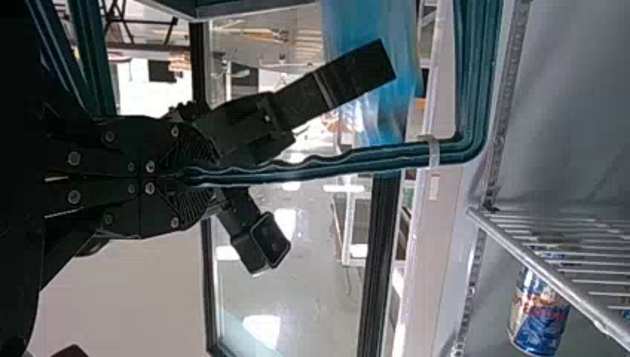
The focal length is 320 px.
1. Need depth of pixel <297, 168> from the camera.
15.3 centimetres
